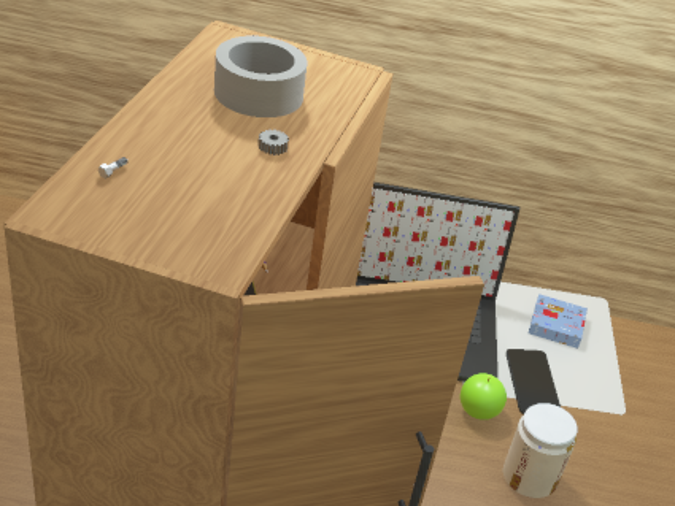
### Work out how far the phone located at (x=531, y=378) is from the camera's viewpoint. (Unit: feet)
5.5

### Estimate how far from the lens the box located at (x=558, y=321) is. (Unit: feet)
5.9

### am i right that the spot at pixel (x=420, y=422) is further from camera than the jar located at (x=540, y=451)
No

### For the spot at pixel (x=501, y=238) and the spot at pixel (x=15, y=416), which is farther from the camera?
spot at pixel (x=501, y=238)

### Find the depth of the spot at pixel (x=399, y=311). (Unit: feet)
3.2

### distance from camera to the spot at pixel (x=35, y=110)? (Unit: feet)
7.3

